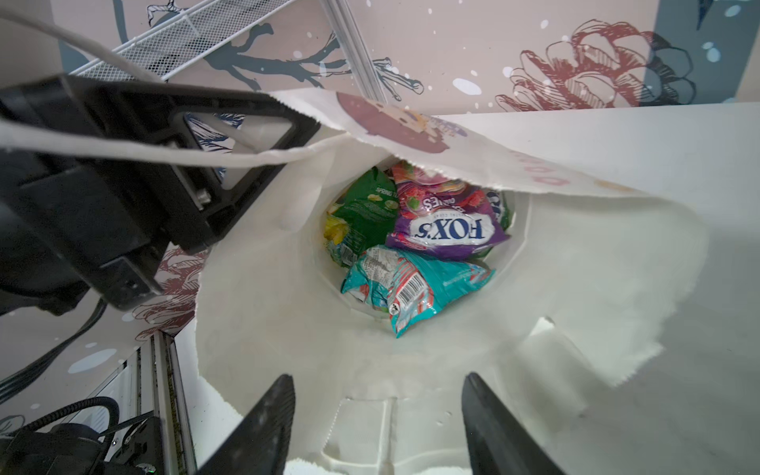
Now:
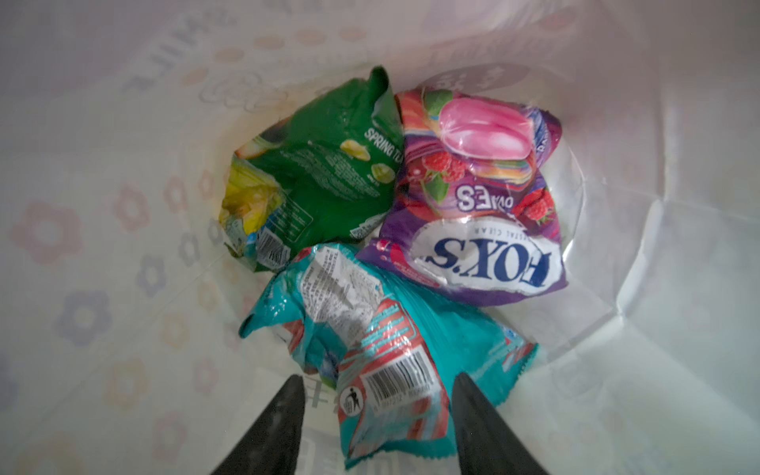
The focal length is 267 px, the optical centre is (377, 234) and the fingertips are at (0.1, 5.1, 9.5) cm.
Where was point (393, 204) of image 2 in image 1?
[397, 216]
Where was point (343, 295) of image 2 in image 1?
[384, 267]
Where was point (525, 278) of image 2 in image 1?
[472, 235]
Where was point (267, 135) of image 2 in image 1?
[338, 201]
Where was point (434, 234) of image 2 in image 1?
[416, 224]
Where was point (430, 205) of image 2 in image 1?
[411, 211]
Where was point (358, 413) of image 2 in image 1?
[397, 312]
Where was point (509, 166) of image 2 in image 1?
[449, 184]
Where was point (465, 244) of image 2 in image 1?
[431, 224]
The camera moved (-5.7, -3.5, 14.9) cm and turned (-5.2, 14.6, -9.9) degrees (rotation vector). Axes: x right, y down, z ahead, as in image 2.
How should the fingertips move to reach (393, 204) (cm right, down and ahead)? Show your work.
Match in image 1: (397, 216)
Lens distortion: small
With the camera's turn undone = (397, 216) rotated by (5.2, -14.6, 9.9) degrees = (334, 189)
Parallax in x = 334 − 393 = -59 px
Pixels from centre = 334 − 377 = -43 px
Depth = (focal length × move right − pixels from centre × move ahead) / parallax = (267 × (-5.7) − (-43) × 14.9) / (-59) = (-1521.9 − (-640.7)) / (-59) = -881.2 / (-59) = 14.9 cm
Right of the camera = (x − centre x) × depth / focal length = (393 − 377) × 14.9 / 267 = 0.9 cm
Down from the camera = (y − centre y) × depth / focal length = (204 − 234) × 14.9 / 267 = -1.7 cm
From the fingertips = (right, down, depth) − fingertips = (0.9, -1.7, 14.9) − (0.1, 5.1, 9.5) = (0.8, -6.8, 5.4) cm
Would the fingertips close on that exact spot? no
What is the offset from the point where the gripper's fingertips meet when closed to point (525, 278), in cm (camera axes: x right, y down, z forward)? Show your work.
Match in image 1: (472, 235)
Lens distortion: small
With the camera's turn undone = (472, 235) rotated by (5.2, -14.6, 9.9) degrees = (401, 221)
Parallax in x = 401 − 525 = -124 px
Pixels from centre = 401 − 377 = 24 px
Depth = (focal length × move right − pixels from centre × move ahead) / parallax = (267 × (-5.7) − 24 × 14.9) / (-124) = (-1521.9 − 357.6) / (-124) = -1879.5 / (-124) = 15.2 cm
Right of the camera ≈ 8.4 cm
Down from the camera ≈ 2.3 cm
From the fingertips = (right, down, depth) − fingertips = (8.4, 2.3, 15.2) − (0.1, 5.1, 9.5) = (8.3, -2.8, 5.7) cm
Would the fingertips close on that exact spot? no
